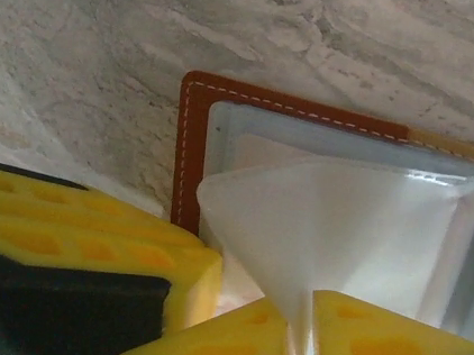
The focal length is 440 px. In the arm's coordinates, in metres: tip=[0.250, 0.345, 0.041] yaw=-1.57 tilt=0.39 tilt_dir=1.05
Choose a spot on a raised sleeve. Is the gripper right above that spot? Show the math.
Raised sleeve: pixel (330, 215)
Going straight down, the gripper lands at: (322, 280)
Error right in the picture ≈ 0.001 m
Error up in the picture ≈ 0.016 m
Picture right, in the arm's axes = (cos(yaw), sin(yaw)) = (cos(-1.57), sin(-1.57)) = (0.001, -1.000)
Picture up, in the arm's axes = (-sin(yaw), cos(yaw)) = (1.000, 0.001)
Move = error right · picture right + error up · picture up = 0.001 · (0.001, -1.000) + 0.016 · (1.000, 0.001) = (0.016, -0.001) m
Target = tip + move = (0.250, 0.345) + (0.016, -0.001) = (0.266, 0.344) m
Distance to move = √(0.016² + (-0.001)²) = 0.016 m
Lined up (within 0.02 m)? 0.016 < 0.02, so yes
